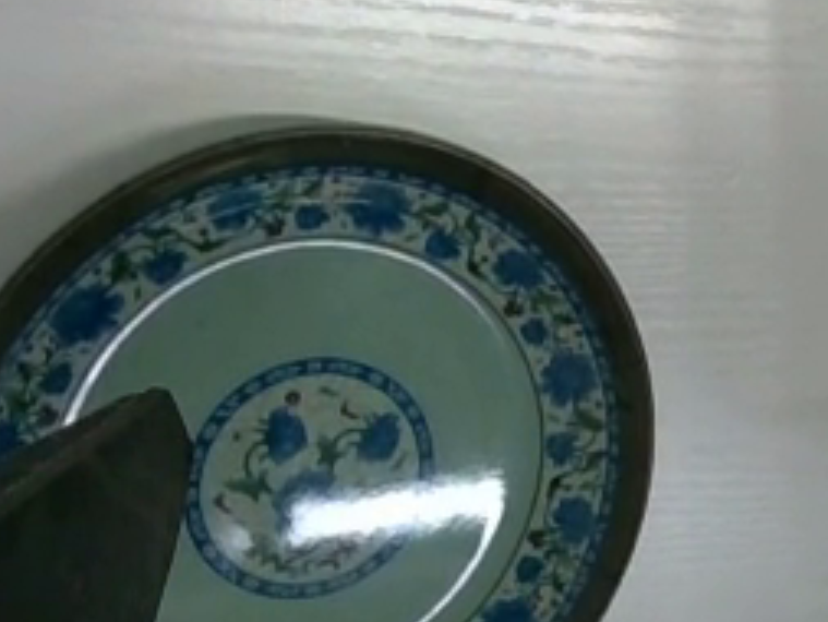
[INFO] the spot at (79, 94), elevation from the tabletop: 0 millimetres
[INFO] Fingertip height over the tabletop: 128 millimetres
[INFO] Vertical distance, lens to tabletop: 257 millimetres
